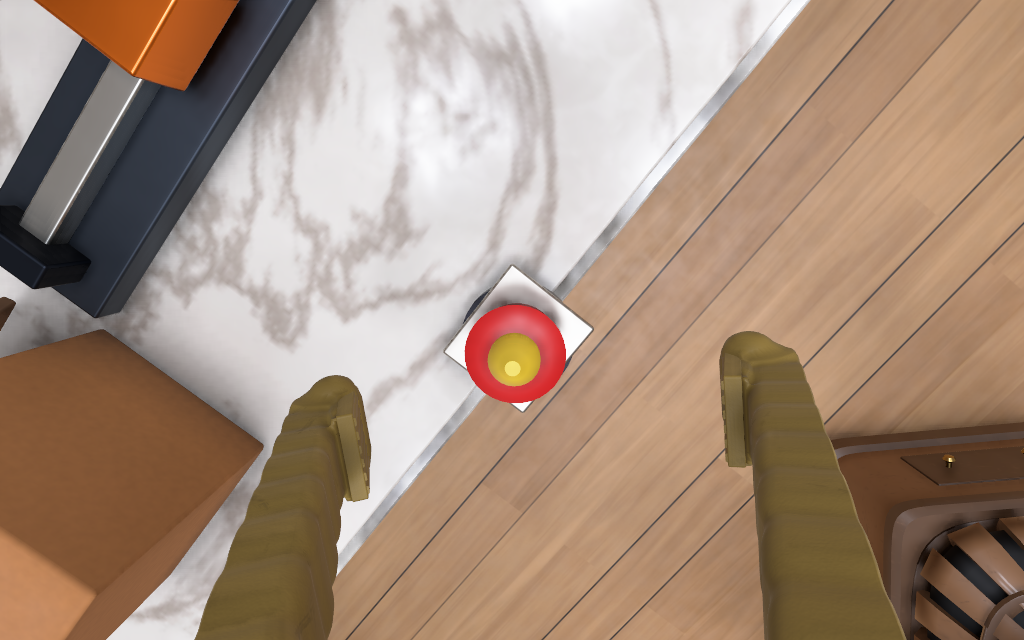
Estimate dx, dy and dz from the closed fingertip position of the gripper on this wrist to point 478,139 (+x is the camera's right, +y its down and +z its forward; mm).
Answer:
(-31, -139, 101)

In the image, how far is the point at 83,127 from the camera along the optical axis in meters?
0.305

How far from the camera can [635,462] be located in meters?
1.339

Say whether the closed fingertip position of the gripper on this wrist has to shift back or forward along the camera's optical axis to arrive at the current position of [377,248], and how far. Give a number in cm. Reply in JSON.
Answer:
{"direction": "forward", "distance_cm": 11.8}

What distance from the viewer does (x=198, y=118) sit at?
1.039 ft

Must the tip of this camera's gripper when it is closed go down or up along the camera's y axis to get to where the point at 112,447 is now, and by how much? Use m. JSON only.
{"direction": "down", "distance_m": 0.034}

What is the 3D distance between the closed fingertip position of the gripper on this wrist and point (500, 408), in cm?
111.3

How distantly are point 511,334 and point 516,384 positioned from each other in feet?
0.087

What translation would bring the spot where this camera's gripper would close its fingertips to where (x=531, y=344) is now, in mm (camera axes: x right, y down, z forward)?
(-1, -20, 64)

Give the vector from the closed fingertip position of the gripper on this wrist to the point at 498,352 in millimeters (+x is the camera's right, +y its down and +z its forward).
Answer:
(-18, -16, 62)

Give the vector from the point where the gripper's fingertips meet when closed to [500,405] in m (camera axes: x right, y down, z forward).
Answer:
(-0.038, 0.168, 1.097)

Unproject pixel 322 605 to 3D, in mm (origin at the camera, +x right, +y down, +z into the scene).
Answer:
(-42, 63, 125)

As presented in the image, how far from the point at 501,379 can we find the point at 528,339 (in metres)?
0.025

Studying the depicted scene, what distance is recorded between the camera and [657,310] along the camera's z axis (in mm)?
1263

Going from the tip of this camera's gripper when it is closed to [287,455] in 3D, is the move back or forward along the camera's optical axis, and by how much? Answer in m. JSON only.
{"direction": "back", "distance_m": 0.062}

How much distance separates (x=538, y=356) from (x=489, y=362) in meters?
0.026

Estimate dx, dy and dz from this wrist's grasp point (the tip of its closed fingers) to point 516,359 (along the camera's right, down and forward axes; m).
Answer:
(-0.009, -0.013, 0.054)

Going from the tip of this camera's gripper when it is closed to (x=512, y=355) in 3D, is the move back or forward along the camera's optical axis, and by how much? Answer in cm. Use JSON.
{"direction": "forward", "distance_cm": 5.6}

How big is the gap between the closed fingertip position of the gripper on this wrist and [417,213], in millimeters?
164

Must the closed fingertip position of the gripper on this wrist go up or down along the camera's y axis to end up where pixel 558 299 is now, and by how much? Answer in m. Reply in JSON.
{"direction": "up", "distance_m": 0.045}
